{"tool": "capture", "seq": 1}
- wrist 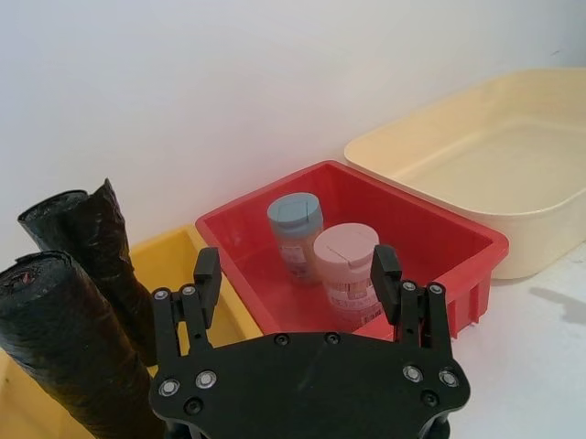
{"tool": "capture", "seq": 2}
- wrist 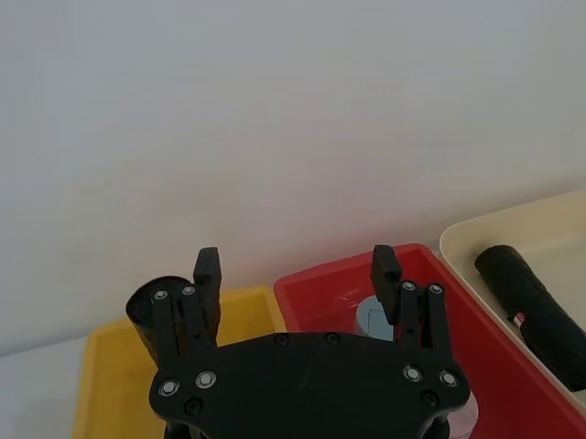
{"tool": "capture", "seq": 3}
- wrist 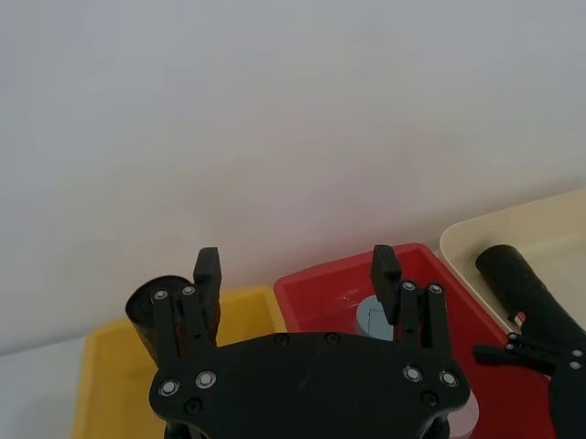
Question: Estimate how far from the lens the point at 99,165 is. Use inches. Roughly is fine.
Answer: Depth: 13 inches.

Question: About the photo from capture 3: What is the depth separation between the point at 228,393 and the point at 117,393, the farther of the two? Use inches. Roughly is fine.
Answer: About 10 inches further away.

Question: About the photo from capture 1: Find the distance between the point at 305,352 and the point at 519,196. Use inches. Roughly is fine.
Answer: Roughly 17 inches.

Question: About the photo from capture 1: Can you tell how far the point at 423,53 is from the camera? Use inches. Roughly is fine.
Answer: About 21 inches from the camera.

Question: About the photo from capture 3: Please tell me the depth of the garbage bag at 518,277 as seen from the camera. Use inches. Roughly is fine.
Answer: The depth is 17 inches.

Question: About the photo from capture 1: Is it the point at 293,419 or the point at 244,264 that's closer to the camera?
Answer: It looks like the point at 293,419 is nearer.

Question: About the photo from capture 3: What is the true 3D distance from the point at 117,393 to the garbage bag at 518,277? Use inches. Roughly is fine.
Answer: Somewhere around 18 inches.

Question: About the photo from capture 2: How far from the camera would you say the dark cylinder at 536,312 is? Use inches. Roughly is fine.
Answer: About 15 inches from the camera.

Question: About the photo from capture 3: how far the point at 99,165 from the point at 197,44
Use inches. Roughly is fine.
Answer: It comes to 5 inches.

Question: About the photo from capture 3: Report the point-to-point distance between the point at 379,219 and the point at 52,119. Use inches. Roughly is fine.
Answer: It's about 14 inches.

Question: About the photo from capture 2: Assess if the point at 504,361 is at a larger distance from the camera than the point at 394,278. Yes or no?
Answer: Yes

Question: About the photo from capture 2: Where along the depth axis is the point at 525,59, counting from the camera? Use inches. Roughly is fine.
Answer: That's 15 inches.

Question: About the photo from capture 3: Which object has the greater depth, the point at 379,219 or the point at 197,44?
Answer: the point at 379,219

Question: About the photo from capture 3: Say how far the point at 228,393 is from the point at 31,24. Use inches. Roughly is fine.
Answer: My estimate is 11 inches.

